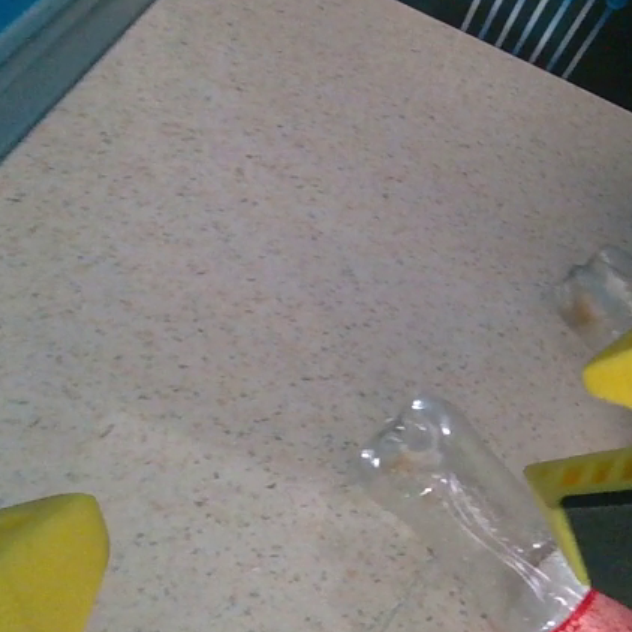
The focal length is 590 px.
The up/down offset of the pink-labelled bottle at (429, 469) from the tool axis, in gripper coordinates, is 6 inches down.
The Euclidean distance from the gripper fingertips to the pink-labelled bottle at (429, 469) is 10 inches.
